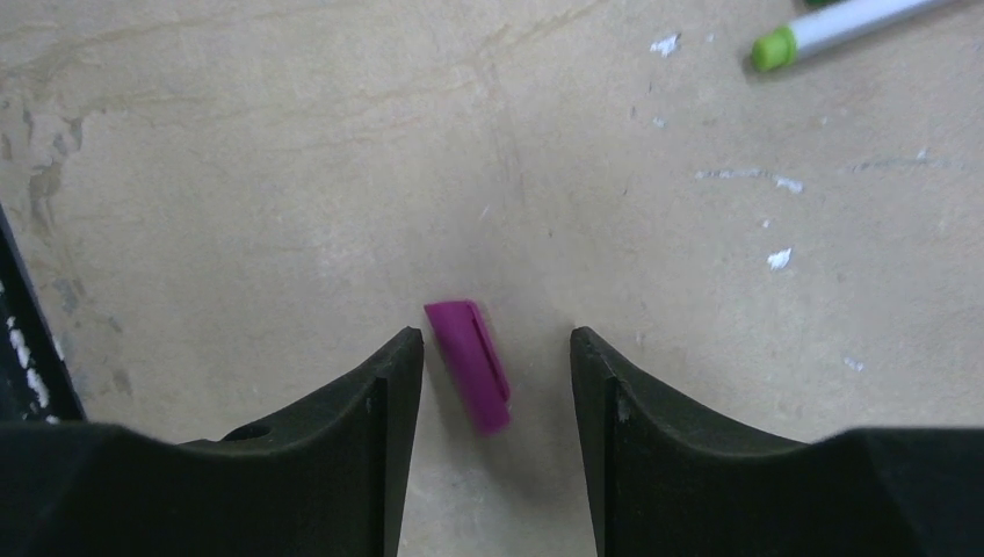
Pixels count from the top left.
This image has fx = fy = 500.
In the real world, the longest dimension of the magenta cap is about 4.1 centimetres.
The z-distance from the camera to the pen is 13.5 centimetres.
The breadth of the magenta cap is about 1.5 centimetres.
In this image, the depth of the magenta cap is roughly 15.1 centimetres.
